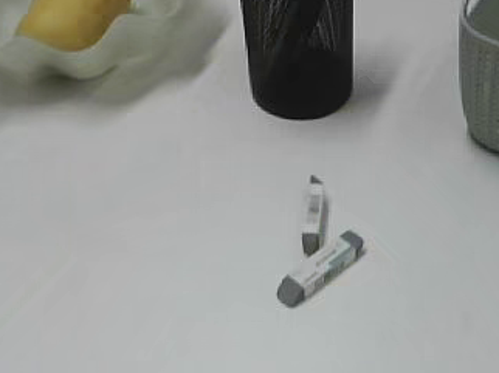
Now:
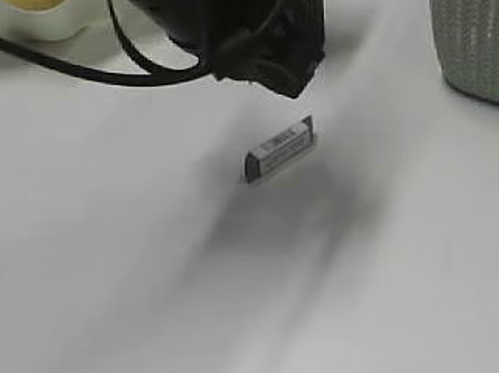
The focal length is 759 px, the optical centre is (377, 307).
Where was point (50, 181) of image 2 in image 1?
[75, 224]
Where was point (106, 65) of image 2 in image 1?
[134, 105]
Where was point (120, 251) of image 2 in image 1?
[141, 300]
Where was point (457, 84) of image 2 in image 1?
[483, 140]
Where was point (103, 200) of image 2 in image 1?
[126, 246]
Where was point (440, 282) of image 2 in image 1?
[459, 346]
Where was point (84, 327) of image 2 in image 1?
out of view
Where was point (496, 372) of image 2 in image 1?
out of view
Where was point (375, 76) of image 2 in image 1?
[401, 127]
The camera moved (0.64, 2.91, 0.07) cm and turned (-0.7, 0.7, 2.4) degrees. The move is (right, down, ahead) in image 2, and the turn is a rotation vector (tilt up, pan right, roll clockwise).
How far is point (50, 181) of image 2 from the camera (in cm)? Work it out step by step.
Same point in image 1: (75, 224)
Lens distortion: small
Without the rotation = (75, 224) rotated by (0.7, -0.7, -2.4) degrees = (60, 227)
Disparity in y = 227 - 181 = 46 px
Pixels from centre = 227 - 307 = -80 px
Depth = (focal length · move down - pixels from centre · move ahead) / disparity = (759 · 2.91 - (-80) · 0.07) / 46 = (2208.69 - (-5.6)) / 46 = 2214.29 / 46 = 48.1 cm
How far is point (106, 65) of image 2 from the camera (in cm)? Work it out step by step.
Same point in image 1: (134, 105)
Lens distortion: small
Without the rotation = (134, 105) rotated by (0.7, -0.7, -2.4) degrees = (114, 105)
Disparity in y = 105 - 65 = 40 px
Pixels from centre = 105 - 307 = -202 px
Depth = (focal length · move down - pixels from centre · move ahead) / disparity = (759 · 2.91 - (-202) · 0.07) / 40 = (2208.69 - (-14.14)) / 40 = 2222.83 / 40 = 55.6 cm
